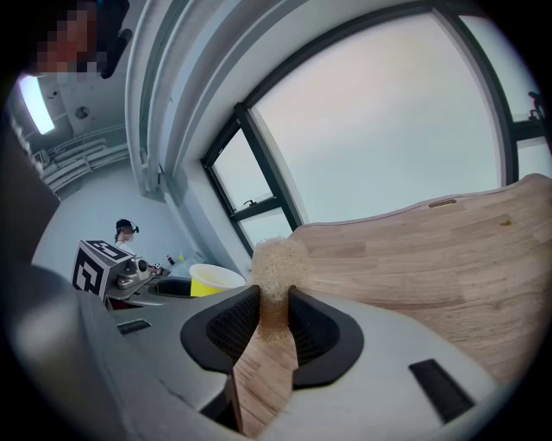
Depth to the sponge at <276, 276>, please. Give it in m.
About 0.103m.
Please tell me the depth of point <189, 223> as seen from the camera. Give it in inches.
About 69.9in.
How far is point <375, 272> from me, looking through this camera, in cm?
About 24.6cm.
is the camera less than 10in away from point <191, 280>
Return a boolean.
True
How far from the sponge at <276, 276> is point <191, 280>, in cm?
About 16.7cm.
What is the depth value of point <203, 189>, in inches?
About 56.0in.
